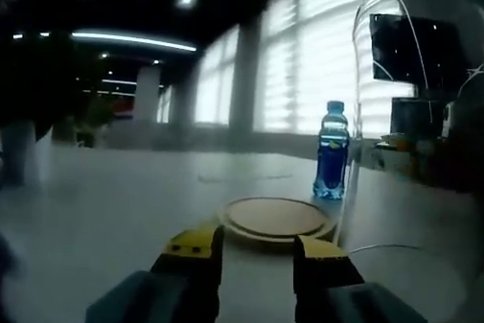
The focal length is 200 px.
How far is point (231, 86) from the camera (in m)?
3.009
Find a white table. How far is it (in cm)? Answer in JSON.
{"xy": [96, 209], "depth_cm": 22.3}
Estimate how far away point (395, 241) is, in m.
0.212
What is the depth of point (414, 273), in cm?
13.2
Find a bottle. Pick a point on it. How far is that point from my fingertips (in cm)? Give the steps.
Where the fingertips would meet: at (260, 221), depth ≈ 12.4 cm
Bottle: at (332, 151), depth ≈ 41.4 cm
Ahead = object depth − fingertip depth = 41.4 − 12.4 = 29.0 cm
Right of the fingertips ≈ 14.6 cm
Down from the fingertips ≈ -3.2 cm
Total distance = √(ahead² + right² + down²) = √(29.0² + 14.6² + (-3.2)²) = 32.6 cm
